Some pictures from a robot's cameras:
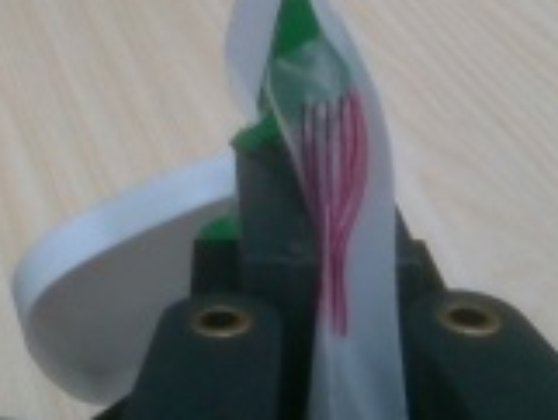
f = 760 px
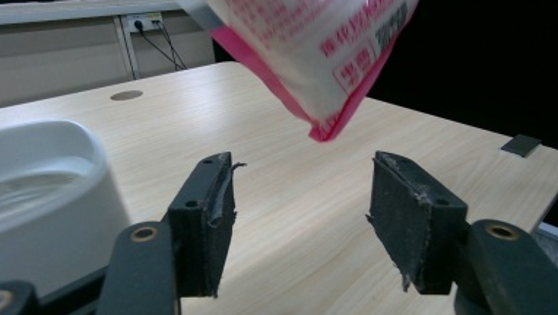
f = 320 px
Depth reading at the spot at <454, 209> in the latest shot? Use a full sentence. Measured from the camera, the spot at <454, 209> in the latest shot is 0.069 m away.
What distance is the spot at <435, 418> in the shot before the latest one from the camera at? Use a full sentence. From where the picture was taken, the spot at <435, 418> in the shot before the latest one is about 0.071 m away.
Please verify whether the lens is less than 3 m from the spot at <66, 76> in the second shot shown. Yes.
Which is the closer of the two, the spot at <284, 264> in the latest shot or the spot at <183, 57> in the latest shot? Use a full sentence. Out of the spot at <284, 264> in the latest shot and the spot at <183, 57> in the latest shot, closest to the camera is the spot at <284, 264> in the latest shot.
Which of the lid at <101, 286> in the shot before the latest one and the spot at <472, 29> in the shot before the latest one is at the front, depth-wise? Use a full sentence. The lid at <101, 286> in the shot before the latest one and the spot at <472, 29> in the shot before the latest one differ in depth, and the closer of them is the lid at <101, 286> in the shot before the latest one.
